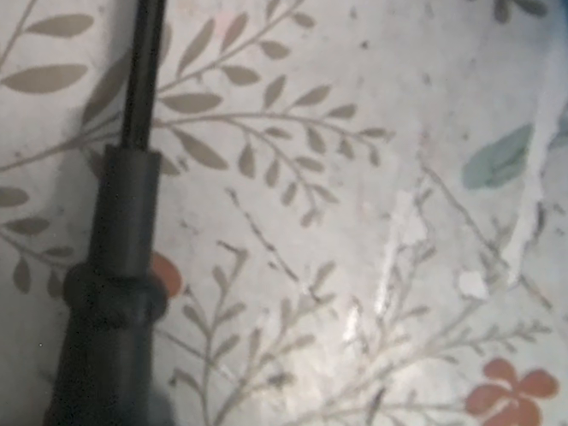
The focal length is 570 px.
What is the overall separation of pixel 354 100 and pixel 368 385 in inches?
1.74

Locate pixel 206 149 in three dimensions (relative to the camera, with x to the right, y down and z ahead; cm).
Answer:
(-1.2, -1.0, 9.4)

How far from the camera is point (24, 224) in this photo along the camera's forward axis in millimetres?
87

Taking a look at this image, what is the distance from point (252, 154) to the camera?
9.6 centimetres

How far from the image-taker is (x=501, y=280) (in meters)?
0.113

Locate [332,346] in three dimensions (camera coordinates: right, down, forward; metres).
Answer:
(0.006, 0.020, 0.107)

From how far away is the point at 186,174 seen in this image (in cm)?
9.4

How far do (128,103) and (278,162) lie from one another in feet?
0.086

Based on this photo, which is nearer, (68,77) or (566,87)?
(68,77)

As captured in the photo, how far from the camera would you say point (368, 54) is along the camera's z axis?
0.099m

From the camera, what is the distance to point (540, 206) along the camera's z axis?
0.370 ft

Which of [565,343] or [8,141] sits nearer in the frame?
[8,141]

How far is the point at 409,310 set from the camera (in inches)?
4.31

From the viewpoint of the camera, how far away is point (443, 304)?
0.111 meters

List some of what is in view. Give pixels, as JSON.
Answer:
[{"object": "screwdriver", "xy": [118, 335]}]

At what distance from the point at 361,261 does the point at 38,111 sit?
0.057 metres
